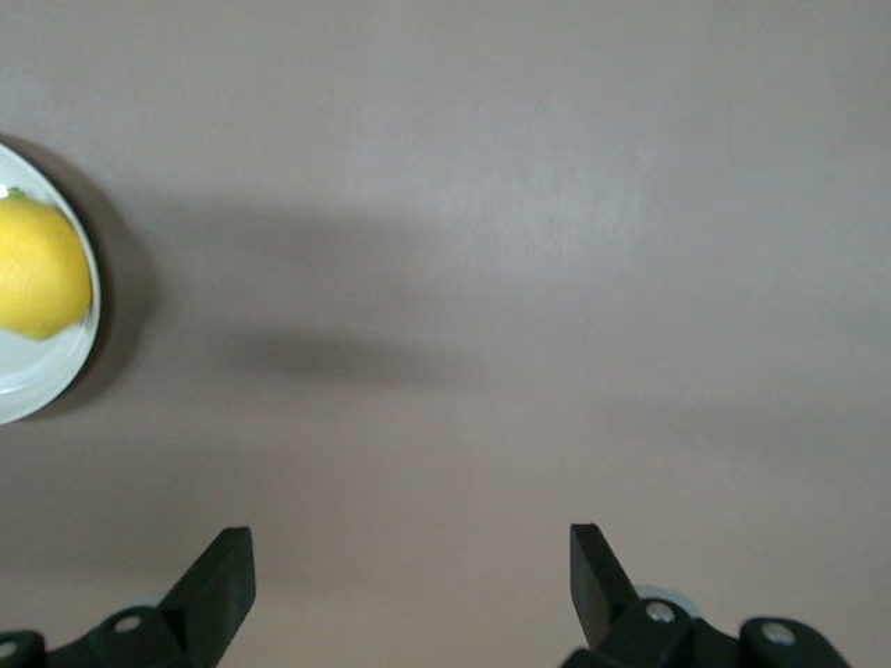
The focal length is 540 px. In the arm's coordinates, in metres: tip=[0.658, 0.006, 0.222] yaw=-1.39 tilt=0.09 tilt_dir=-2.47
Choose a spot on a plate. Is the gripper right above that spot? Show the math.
Plate: pixel (38, 369)
Going straight down, the gripper lands at: (416, 357)
Error right in the picture ≈ -0.255 m
Error up in the picture ≈ 0.002 m
Picture right, in the arm's axes = (cos(yaw), sin(yaw)) = (cos(-1.39), sin(-1.39)) = (0.180, -0.984)
Picture up, in the arm's axes = (-sin(yaw), cos(yaw)) = (0.984, 0.180)
Move = error right × picture right + error up × picture up = -0.255 × (0.180, -0.984) + 0.002 × (0.984, 0.180) = (-0.044, 0.251) m
Goal = tip + move = (0.658, 0.006) + (-0.044, 0.251) = (0.614, 0.257) m
Distance to move = √((-0.044)² + 0.251²) = 0.255 m
Lined up (within 0.02 m)? 0.255 ≥ 0.02, so no
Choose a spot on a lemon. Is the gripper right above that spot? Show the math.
Lemon: pixel (45, 270)
Going straight down, the gripper lands at: (416, 357)
Error right in the picture ≈ -0.220 m
Error up in the picture ≈ 0.070 m
Picture right, in the arm's axes = (cos(yaw), sin(yaw)) = (cos(-1.39), sin(-1.39)) = (0.180, -0.984)
Picture up, in the arm's axes = (-sin(yaw), cos(yaw)) = (0.984, 0.180)
Move = error right × picture right + error up × picture up = -0.220 × (0.180, -0.984) + 0.070 × (0.984, 0.180) = (0.029, 0.229) m
Goal = tip + move = (0.658, 0.006) + (0.029, 0.229) = (0.687, 0.235) m
Distance to move = √(0.029² + 0.229²) = 0.231 m
Lined up (within 0.02 m)? 0.231 ≥ 0.02, so no
